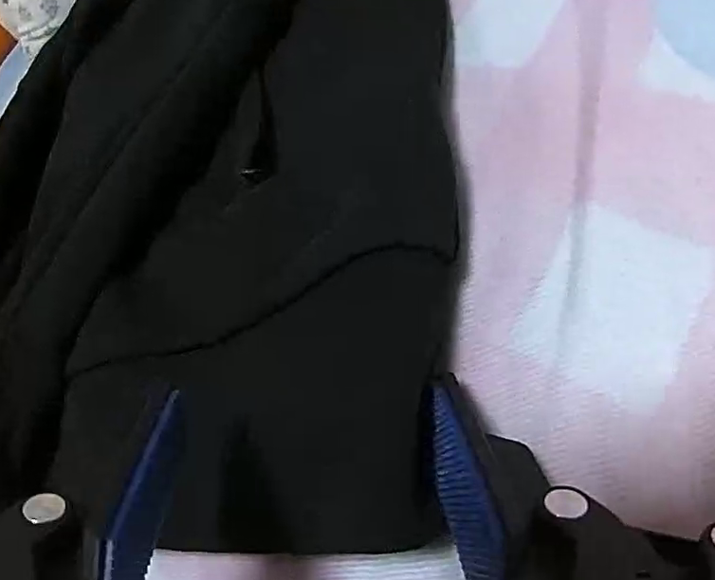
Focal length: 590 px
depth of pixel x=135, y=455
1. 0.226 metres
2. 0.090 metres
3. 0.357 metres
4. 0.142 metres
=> 2
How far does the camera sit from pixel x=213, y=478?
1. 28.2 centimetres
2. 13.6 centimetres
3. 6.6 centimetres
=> 2
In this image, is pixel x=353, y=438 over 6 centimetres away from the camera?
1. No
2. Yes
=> 2
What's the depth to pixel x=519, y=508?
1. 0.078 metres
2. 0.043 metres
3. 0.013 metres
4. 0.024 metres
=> 1
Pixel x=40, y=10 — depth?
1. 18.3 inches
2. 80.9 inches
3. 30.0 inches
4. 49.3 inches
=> 3
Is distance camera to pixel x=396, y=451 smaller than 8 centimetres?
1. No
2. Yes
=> 1
